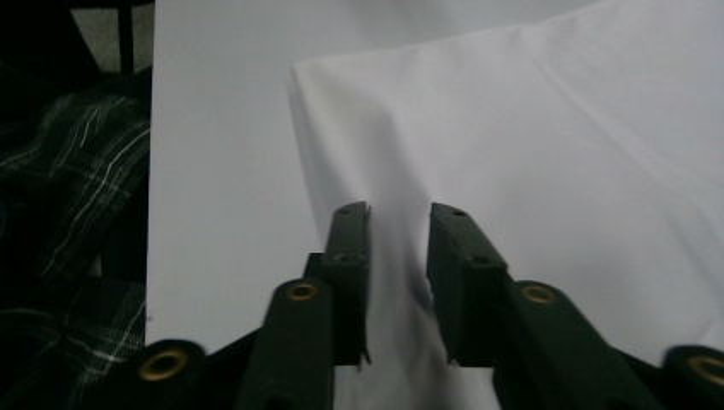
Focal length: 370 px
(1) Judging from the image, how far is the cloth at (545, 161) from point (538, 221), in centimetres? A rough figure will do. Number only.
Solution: 3
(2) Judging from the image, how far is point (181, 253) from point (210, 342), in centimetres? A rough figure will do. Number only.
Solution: 4
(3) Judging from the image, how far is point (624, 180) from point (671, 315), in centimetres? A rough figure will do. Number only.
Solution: 6
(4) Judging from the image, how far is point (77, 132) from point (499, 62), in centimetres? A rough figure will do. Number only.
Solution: 24
